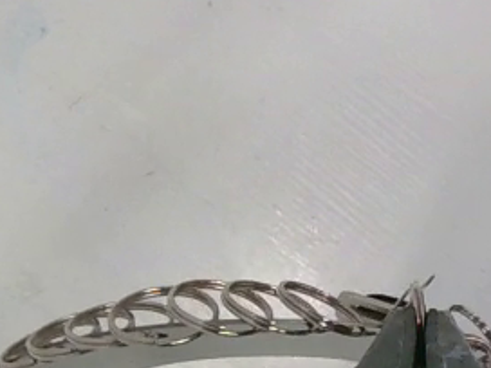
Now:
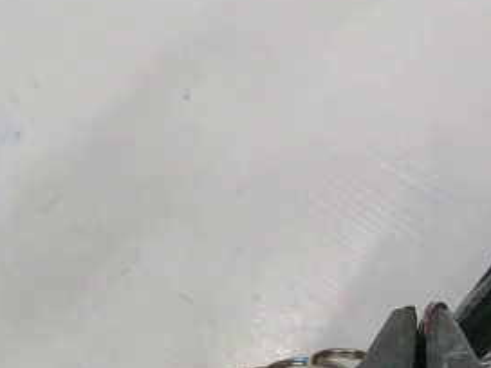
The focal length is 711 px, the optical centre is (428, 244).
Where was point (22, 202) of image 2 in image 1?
[49, 99]
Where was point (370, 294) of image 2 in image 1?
[385, 211]
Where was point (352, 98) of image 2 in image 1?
[371, 18]
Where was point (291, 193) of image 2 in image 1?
[311, 108]
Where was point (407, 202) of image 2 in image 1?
[421, 125]
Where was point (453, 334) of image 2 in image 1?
on the gripper
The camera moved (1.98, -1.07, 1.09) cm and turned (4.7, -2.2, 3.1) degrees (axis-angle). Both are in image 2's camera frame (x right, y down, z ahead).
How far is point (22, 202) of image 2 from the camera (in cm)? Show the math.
In image 1: (49, 99)
Lens distortion: small
With the camera's turn undone = (49, 99) rotated by (-4.7, 2.2, -3.1) degrees = (82, 180)
Disparity in x = 82 - 22 = 60 px
Pixels from centre = 82 - 428 = -346 px
Depth = (focal length × move right - pixels from centre × move ahead) / disparity = (711 × 1.98 - (-346) × 1.09) / 60 = (1407.78 - (-377.14)) / 60 = 1784.92 / 60 = 29.7 cm
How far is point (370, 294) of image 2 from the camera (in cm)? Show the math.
In image 1: (385, 211)
Lens distortion: small
With the camera's turn undone = (385, 211) rotated by (-4.7, 2.2, -3.1) degrees = (412, 271)
Disparity in x = 412 - 370 = 42 px
Pixels from centre = 412 - 428 = -16 px
Depth = (focal length × move right - pixels from centre × move ahead) / disparity = (711 × 1.98 - (-16) × 1.09) / 42 = (1407.78 - (-17.44)) / 42 = 1425.22 / 42 = 33.9 cm
